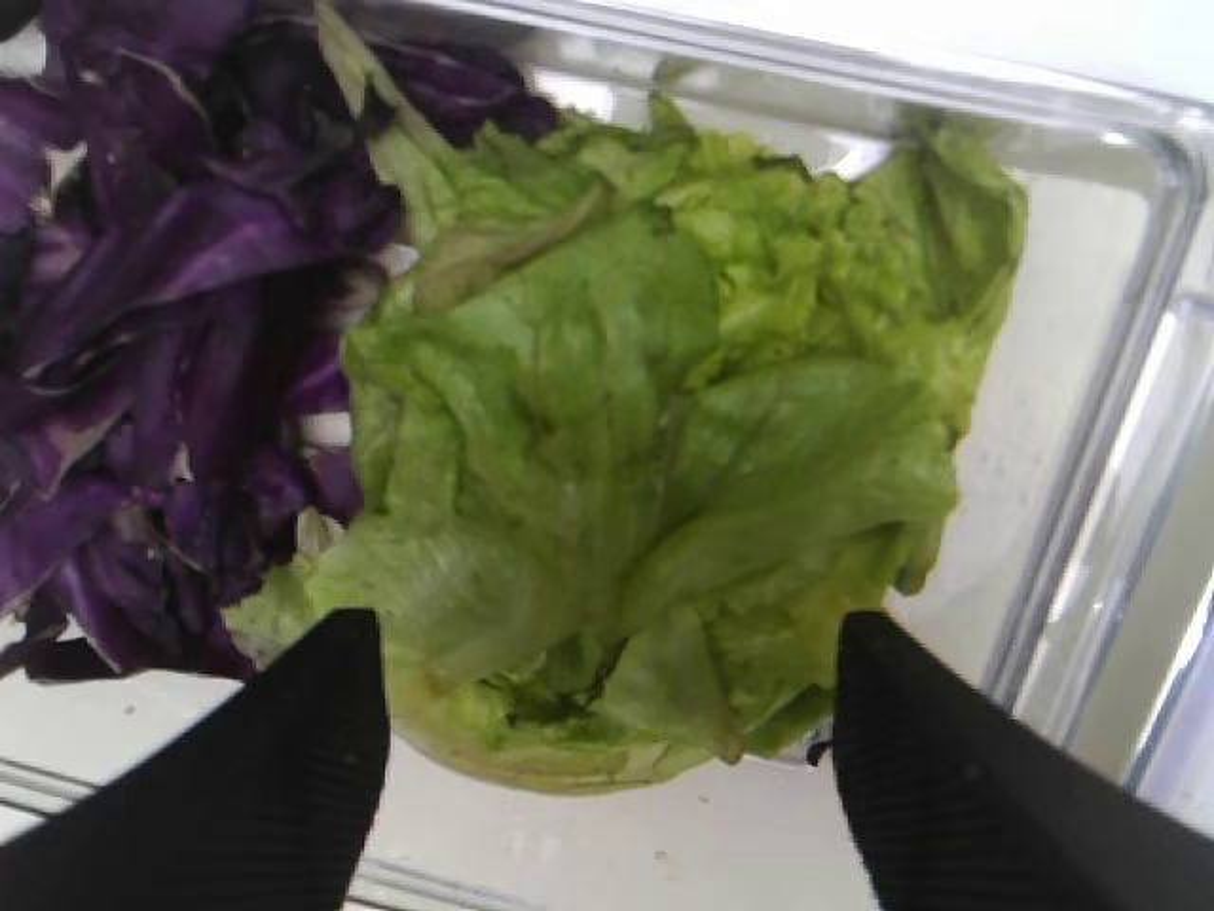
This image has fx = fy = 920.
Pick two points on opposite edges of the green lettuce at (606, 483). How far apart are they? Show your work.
Actual span: about 12.0 cm
Edge pixels: (549, 791), (676, 108)
Span in pixels = sqrt((676 - 549)^2 + (791 - 108)^2) = 695 px
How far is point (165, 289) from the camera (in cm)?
14.0
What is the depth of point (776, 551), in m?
0.14
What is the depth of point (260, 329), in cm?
15.1
